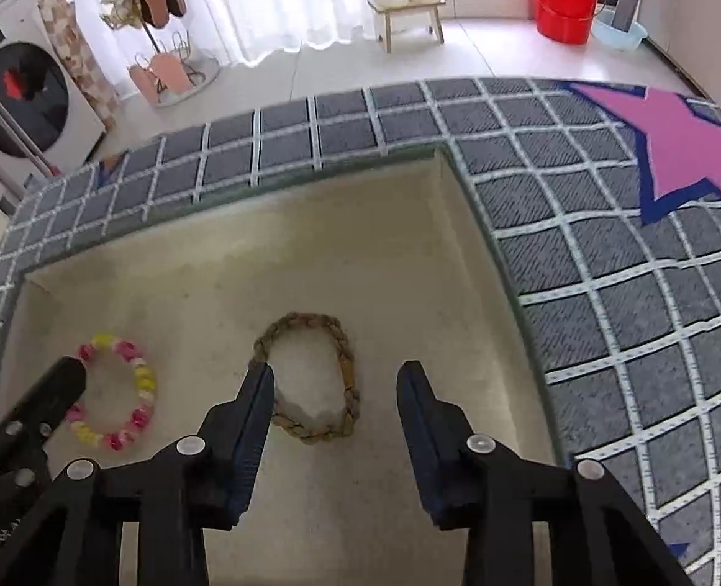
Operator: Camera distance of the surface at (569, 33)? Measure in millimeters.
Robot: 1174
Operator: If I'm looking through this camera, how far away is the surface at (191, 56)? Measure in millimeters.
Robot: 1382
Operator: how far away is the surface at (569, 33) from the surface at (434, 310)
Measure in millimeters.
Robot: 1732
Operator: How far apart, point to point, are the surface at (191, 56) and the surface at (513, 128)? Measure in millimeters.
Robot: 1743
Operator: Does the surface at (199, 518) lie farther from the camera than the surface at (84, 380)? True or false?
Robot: False.
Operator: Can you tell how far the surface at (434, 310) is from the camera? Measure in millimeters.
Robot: 171
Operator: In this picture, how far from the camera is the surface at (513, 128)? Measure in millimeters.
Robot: 223
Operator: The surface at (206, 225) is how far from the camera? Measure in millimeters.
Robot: 190
